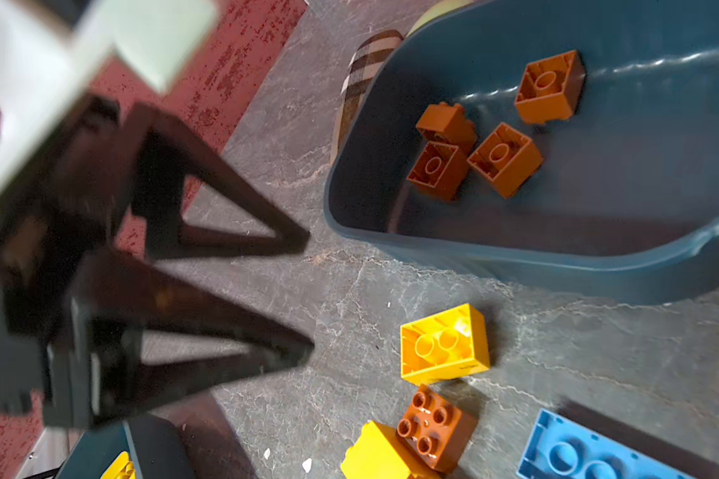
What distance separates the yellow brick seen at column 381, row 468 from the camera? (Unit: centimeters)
22.5
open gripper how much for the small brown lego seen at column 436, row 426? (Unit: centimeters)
3.6
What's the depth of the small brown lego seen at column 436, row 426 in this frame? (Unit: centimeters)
22.7
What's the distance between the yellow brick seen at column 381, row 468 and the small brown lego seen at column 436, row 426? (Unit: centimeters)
3.6
